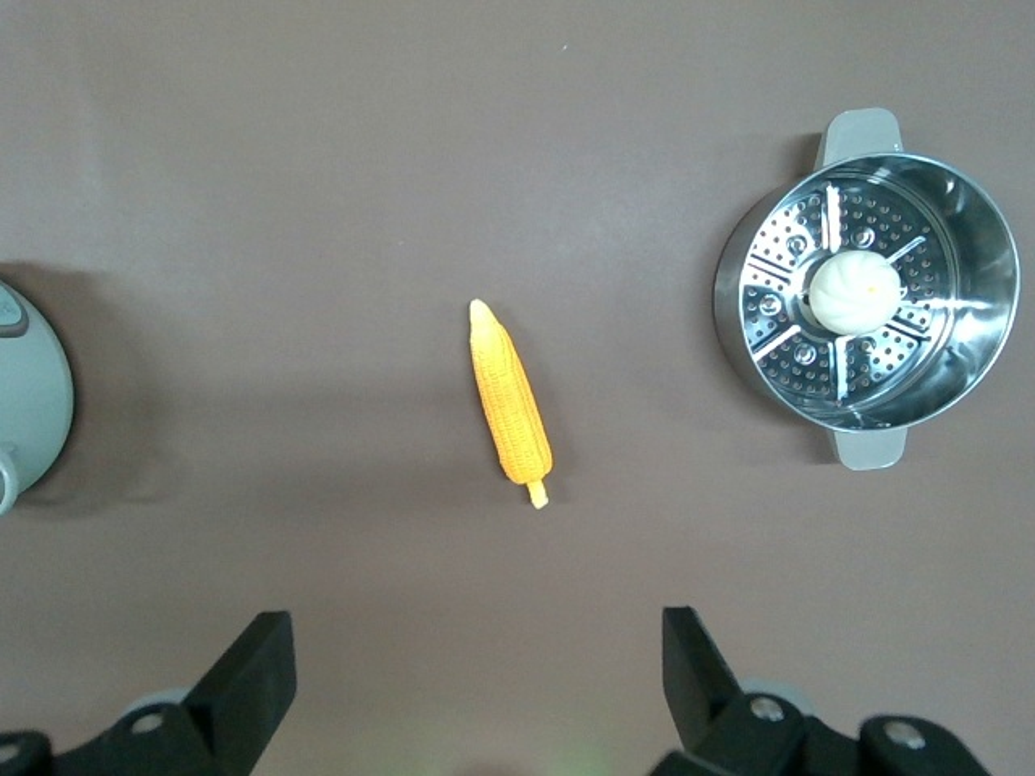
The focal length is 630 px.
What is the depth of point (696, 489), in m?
0.63
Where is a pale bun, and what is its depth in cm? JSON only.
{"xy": [853, 293], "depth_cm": 55.1}
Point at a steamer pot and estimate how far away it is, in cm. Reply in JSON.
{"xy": [954, 194], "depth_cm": 53.0}
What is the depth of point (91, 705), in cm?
68.6
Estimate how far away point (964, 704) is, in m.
0.66
